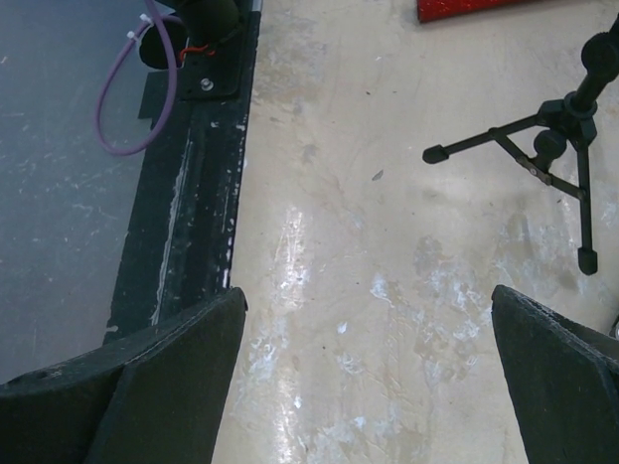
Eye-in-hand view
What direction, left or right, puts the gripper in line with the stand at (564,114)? right
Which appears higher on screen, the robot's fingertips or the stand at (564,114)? the stand at (564,114)
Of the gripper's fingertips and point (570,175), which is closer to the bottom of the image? the gripper's fingertips
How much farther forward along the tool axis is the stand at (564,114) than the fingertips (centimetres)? 17.2
